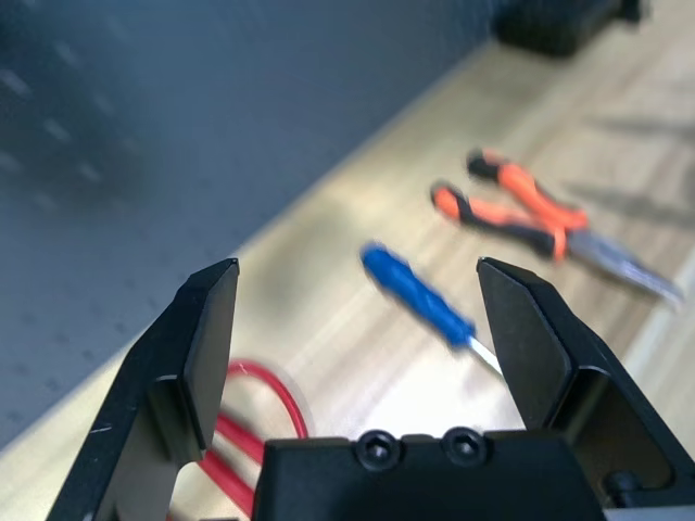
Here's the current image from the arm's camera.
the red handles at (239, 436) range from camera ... 23.1 cm.
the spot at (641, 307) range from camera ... 25.1 cm.
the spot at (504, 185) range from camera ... 32.6 cm.
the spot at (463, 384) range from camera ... 24.4 cm.
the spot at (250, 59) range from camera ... 25.6 cm.
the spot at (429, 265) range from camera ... 29.8 cm.
